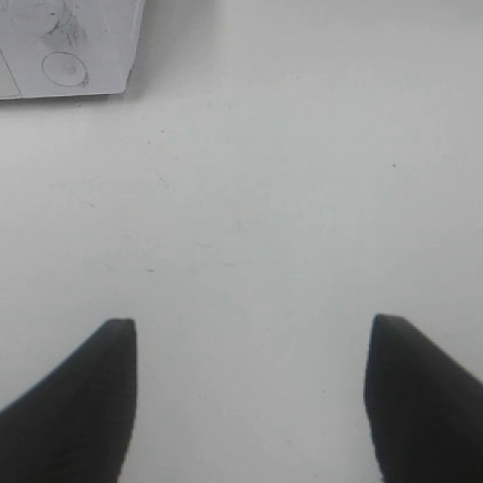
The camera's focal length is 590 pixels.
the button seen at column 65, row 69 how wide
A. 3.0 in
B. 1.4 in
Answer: B
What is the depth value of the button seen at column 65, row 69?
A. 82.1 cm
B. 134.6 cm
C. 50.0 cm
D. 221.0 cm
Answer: C
